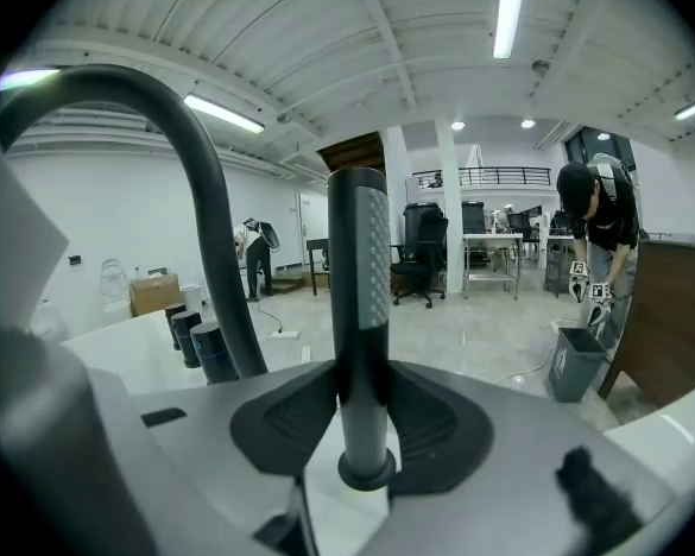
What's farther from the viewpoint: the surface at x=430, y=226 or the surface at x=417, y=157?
the surface at x=417, y=157

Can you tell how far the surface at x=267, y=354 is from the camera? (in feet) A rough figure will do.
~4 ft

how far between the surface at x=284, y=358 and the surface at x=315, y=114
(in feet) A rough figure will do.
~11 ft

